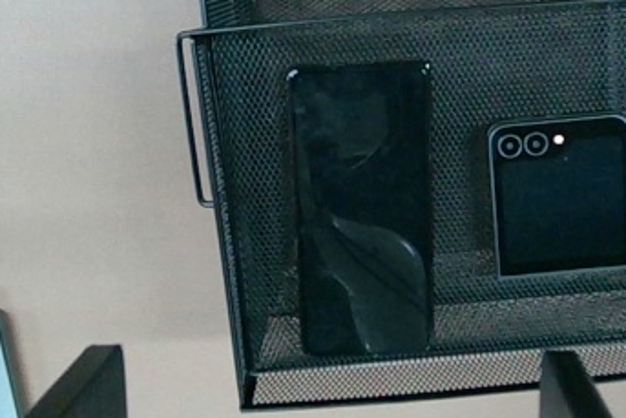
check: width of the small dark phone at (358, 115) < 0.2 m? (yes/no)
yes

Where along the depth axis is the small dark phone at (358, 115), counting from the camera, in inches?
13.7 in

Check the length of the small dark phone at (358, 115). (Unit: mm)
155 mm

